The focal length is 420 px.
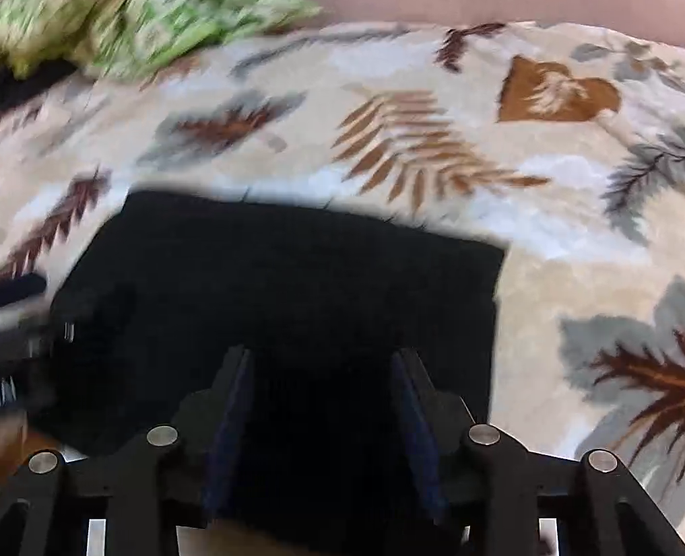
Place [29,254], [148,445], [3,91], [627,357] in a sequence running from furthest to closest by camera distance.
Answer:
[3,91]
[29,254]
[627,357]
[148,445]

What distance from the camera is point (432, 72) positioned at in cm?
36.0

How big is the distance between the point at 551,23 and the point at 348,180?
1.317ft

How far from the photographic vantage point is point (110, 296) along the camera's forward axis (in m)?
0.163

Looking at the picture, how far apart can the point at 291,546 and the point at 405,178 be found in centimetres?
22.5

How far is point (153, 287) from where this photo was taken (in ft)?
0.595

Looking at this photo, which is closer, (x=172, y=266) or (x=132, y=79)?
(x=172, y=266)

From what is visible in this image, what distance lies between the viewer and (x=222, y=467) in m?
0.079

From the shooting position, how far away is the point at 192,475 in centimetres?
7.0

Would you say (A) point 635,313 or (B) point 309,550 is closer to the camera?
(B) point 309,550

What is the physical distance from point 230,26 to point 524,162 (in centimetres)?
41.6

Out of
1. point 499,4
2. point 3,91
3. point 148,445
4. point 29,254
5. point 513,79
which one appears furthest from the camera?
point 3,91

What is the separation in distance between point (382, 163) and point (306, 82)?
15.8 centimetres

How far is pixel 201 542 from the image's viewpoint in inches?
5.66

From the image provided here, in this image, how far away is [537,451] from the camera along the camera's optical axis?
0.152 metres

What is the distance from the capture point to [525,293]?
0.202m

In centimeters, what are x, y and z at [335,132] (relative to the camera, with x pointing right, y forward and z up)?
(-0.5, 31.5, 11.5)

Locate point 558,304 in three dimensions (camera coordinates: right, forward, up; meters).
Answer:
(0.112, 0.195, -0.015)

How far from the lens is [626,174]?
0.807 ft

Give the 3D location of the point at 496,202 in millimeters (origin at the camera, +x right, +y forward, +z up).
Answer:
(93, 237, 44)

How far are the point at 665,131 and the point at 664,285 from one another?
17.0cm

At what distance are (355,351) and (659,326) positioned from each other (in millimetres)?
165

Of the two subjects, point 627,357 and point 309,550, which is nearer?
point 309,550
